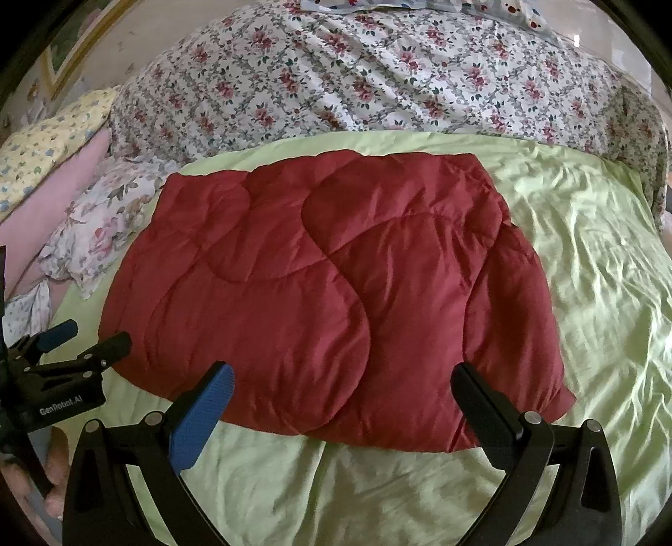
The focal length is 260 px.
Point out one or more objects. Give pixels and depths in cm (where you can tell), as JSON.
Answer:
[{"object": "light green sheet", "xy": [588, 251]}, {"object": "red quilted comforter", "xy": [328, 290], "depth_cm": 17.8}, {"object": "floral bedspread", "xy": [378, 71], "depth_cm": 36.3}]

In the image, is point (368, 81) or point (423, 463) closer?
point (423, 463)

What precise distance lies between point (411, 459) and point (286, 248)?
197mm

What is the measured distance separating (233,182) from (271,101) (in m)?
0.283

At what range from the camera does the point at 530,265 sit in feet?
0.533

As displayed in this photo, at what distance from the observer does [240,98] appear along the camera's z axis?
41.3 centimetres

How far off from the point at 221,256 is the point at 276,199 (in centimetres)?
8.3

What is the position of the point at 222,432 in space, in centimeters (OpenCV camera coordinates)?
(-11.8, 14.5, 20.9)

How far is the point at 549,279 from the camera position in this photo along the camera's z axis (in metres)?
0.229

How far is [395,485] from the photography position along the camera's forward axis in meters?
0.155

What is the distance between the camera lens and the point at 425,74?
358 millimetres

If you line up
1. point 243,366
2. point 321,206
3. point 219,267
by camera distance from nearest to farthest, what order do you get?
point 243,366 < point 219,267 < point 321,206

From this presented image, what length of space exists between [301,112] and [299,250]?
1.374ft

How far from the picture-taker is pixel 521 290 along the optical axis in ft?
0.507

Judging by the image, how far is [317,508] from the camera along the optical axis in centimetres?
16.1

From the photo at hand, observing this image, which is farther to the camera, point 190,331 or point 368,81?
point 368,81

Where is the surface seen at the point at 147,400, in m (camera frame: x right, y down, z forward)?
(-0.242, 0.141, 0.233)

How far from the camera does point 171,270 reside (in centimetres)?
22.2
